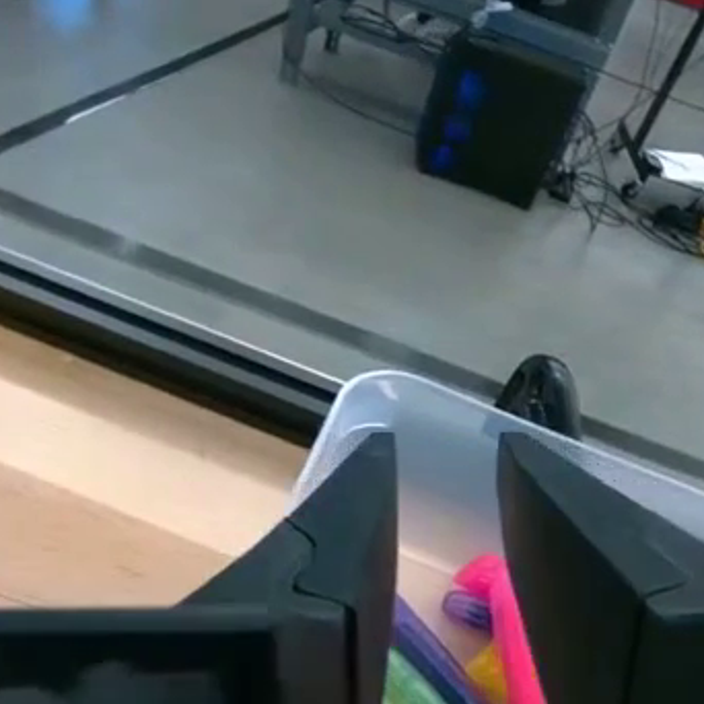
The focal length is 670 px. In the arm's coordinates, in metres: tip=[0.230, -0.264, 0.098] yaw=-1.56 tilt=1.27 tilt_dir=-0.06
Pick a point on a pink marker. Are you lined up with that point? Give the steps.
Pink marker: pixel (484, 577)
Going straight down, the gripper lands: below the image
Error right in the image ~ 0.039 m
Error up in the image ~ 0.046 m
Image right, in the arm's axes = (cos(yaw), sin(yaw)) = (cos(-1.56), sin(-1.56)) = (0.011, -1.000)
Image up, in the arm's axes = (-sin(yaw), cos(yaw)) = (1.000, 0.011)
Move = error right * image right + error up * image up = 0.039 * (0.011, -1.000) + 0.046 * (1.000, 0.011) = (0.046, -0.038) m
New position = tip + move = (0.230, -0.264) + (0.046, -0.038) = (0.276, -0.302) m
Length of the move = sqrt(0.046**2 + (-0.038)**2) = 0.060 m
Lined up (within 0.02 m)? 0.060 >= 0.02, so no
